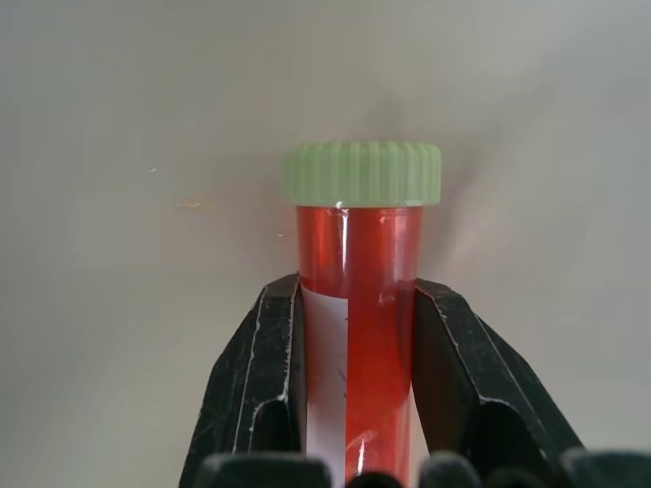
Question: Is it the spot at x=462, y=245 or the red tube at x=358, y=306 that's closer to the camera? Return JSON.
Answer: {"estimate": "red tube at x=358, y=306"}

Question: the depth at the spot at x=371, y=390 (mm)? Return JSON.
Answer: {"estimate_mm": 84}

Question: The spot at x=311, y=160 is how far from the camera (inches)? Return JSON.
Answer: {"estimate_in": 3.1}

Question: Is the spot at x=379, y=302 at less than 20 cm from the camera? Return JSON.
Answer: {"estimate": true}

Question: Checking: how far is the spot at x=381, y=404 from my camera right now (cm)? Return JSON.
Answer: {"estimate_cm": 8.6}

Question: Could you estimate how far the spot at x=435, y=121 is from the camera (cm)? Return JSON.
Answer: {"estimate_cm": 10.8}

